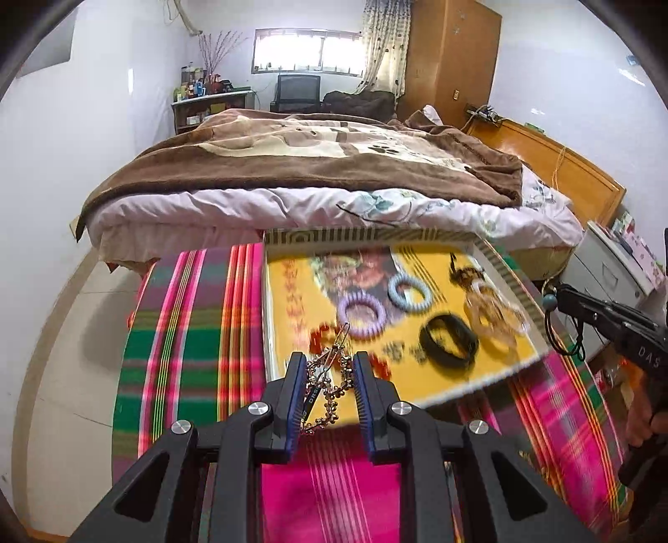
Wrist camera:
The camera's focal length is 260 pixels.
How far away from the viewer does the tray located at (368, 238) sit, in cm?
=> Looks like 34.0 cm.
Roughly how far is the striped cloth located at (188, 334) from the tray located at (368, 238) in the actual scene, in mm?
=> Straight line: 251 mm.
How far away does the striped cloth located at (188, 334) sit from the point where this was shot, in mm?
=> The depth is 228 mm.
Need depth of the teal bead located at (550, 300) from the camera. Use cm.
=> Around 13.9 cm.
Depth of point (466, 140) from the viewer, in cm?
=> Roughly 126.5 cm.
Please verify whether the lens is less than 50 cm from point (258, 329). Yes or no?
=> Yes.
